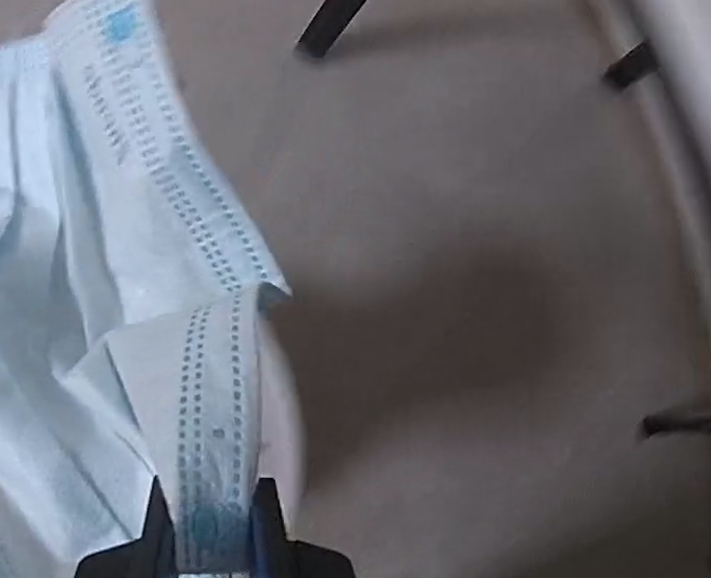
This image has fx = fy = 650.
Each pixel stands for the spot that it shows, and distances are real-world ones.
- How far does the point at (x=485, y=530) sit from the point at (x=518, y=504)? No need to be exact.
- About 7 cm.
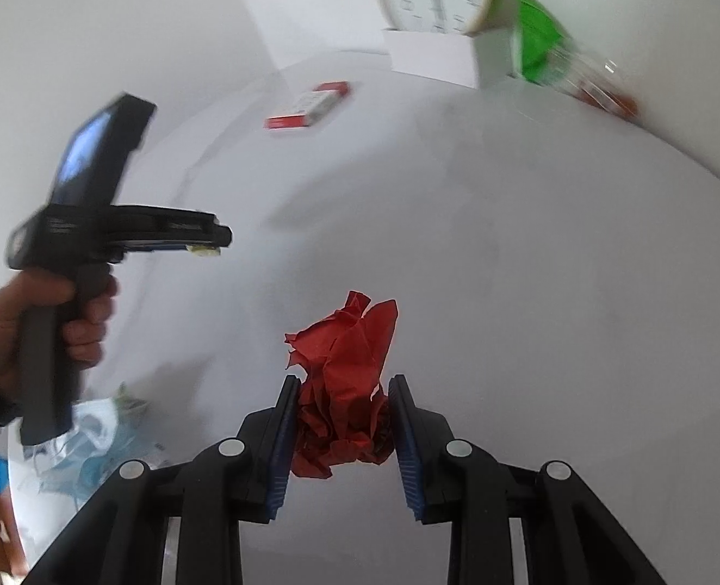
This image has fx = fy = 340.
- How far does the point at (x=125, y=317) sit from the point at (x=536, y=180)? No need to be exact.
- About 47 cm.
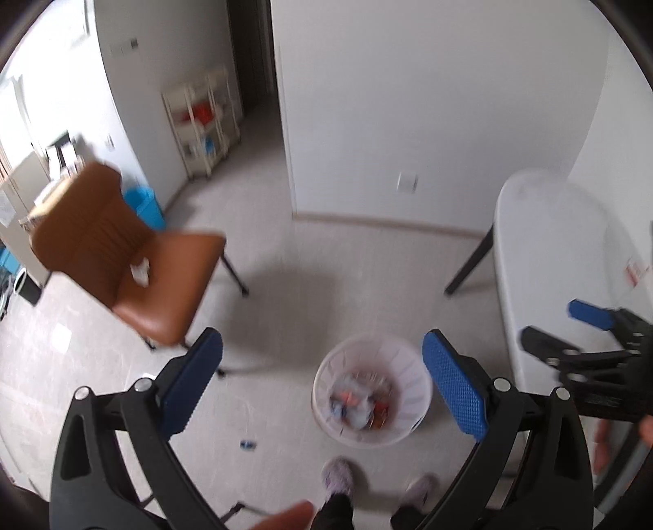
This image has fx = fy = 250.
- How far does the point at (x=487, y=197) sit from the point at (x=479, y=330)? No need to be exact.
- About 74 cm.
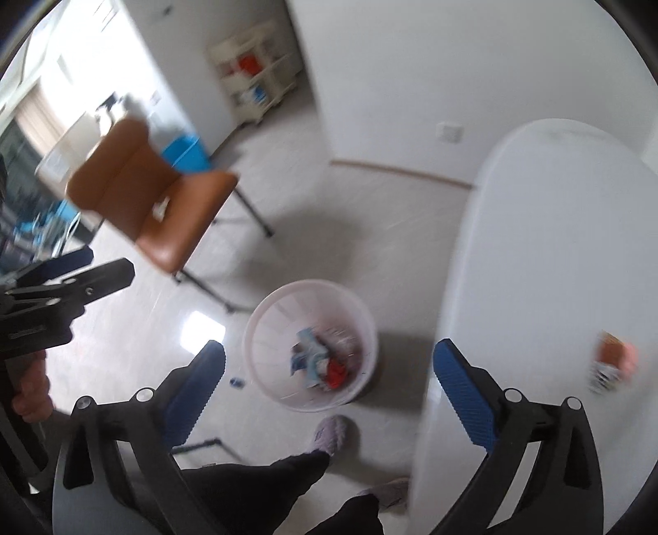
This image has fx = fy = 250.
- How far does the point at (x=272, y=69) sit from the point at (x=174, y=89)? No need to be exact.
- About 96 cm.
